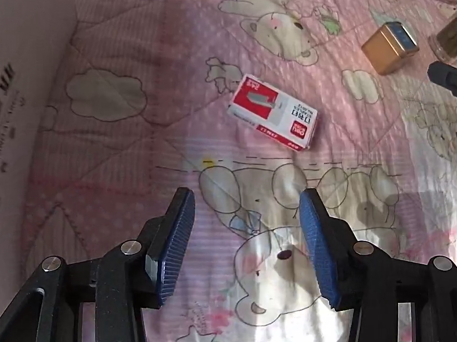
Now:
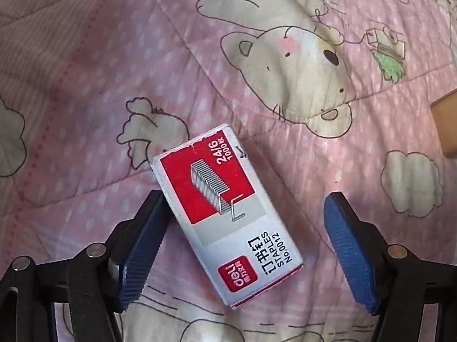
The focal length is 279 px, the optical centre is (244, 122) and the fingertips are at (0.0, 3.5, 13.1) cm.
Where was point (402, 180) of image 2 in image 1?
[354, 84]
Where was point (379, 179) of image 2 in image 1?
[341, 83]
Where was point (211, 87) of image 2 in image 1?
[244, 48]
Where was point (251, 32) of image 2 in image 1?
[253, 18]
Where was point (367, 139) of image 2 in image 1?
[329, 64]
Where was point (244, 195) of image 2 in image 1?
[277, 96]
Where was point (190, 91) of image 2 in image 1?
[235, 50]
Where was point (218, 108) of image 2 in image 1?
[251, 57]
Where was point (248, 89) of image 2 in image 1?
[262, 47]
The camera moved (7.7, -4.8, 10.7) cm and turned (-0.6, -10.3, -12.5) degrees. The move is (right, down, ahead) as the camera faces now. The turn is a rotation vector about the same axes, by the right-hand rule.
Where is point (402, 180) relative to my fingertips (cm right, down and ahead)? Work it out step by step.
Same point in image 1: (354, 84)
Lens distortion: too large to triangulate
Depth ≈ 15.0 cm
Right of the camera ≈ 9.8 cm
Down from the camera ≈ 3.6 cm
From the fingertips = (right, down, depth) - fingertips = (9.8, 3.6, 15.0) - (0.0, 3.5, 13.1) = (9.8, 0.1, 1.9) cm
Between the fingers? no
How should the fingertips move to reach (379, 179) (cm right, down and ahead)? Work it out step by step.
Same point in image 1: (341, 83)
Lens distortion: too large to triangulate
Depth ≈ 14.6 cm
Right of the camera ≈ 7.8 cm
Down from the camera ≈ 3.3 cm
From the fingertips = (right, down, depth) - fingertips = (7.8, 3.3, 14.6) - (0.0, 3.5, 13.1) = (7.8, -0.2, 1.5) cm
Between the fingers? no
